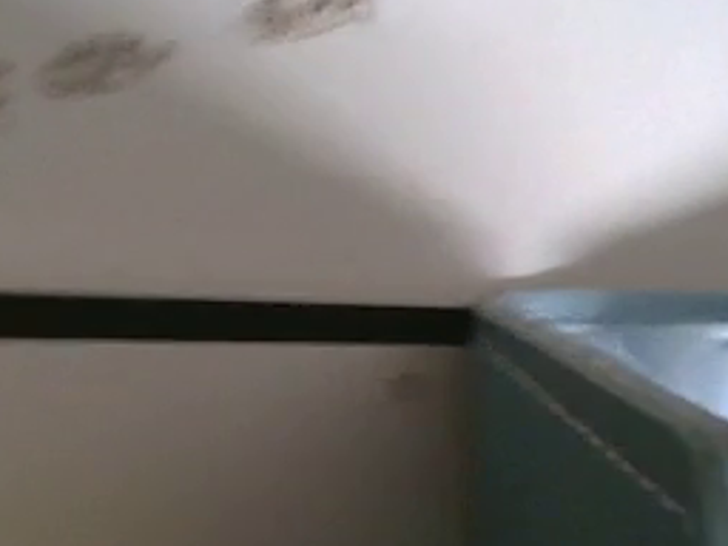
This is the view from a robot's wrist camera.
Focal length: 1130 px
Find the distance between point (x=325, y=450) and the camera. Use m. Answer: Seen from the camera, point (x=325, y=450) lies at a depth of 0.108 m.
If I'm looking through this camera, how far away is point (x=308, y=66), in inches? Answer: The camera sees point (x=308, y=66) at a depth of 4.1 in.
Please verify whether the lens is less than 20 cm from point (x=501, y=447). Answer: Yes.
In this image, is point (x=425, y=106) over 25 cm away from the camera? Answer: No.
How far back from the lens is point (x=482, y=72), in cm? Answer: The camera is separated from point (x=482, y=72) by 11.6 cm.
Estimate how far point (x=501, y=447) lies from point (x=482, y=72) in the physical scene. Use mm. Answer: From point (x=482, y=72) to point (x=501, y=447) it is 39 mm.
